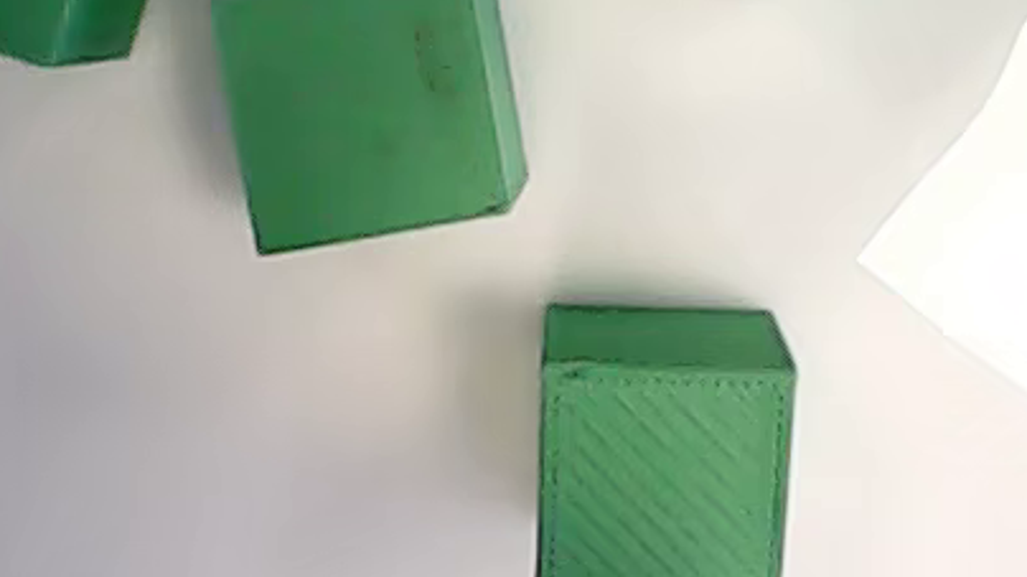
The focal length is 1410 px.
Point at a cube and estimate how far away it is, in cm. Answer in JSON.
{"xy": [667, 425], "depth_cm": 12.1}
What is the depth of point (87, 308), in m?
0.138
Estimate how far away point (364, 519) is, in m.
0.144
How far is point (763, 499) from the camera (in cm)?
12.2
